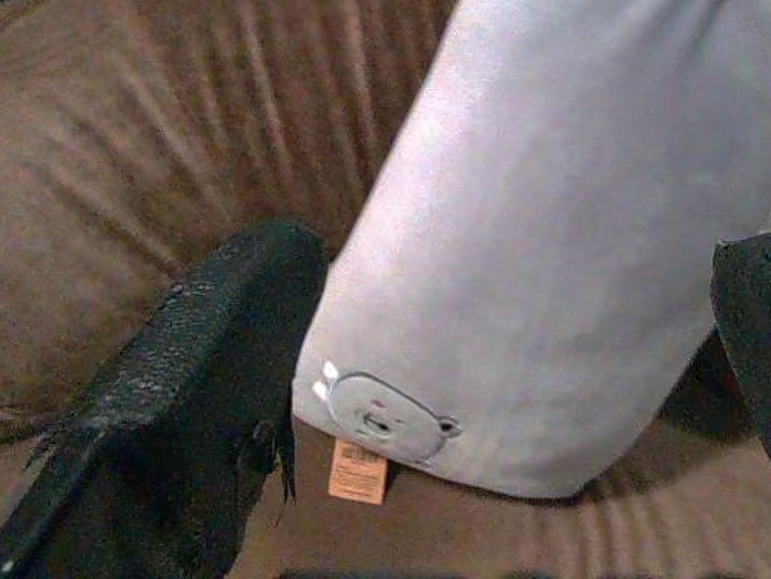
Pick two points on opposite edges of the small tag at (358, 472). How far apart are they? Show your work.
Actual size ~ 4.5 cm
Edges: (330, 466), (386, 478)
Size in pixels = sqrt((386 - 330)**2 + (478 - 466)**2) = 57 px
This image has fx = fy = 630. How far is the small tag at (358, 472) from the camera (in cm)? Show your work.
Distance from the camera = focal length * actual size / size in pixels = 630 * 4.5 / 57 = 49.7 cm
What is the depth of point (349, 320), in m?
0.44
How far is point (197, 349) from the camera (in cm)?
6.4
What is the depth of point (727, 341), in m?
0.10
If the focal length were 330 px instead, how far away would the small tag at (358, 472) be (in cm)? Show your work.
Distance from the camera = focal length * actual size / size in pixels = 330 * 4.5 / 57 = 26.1 cm
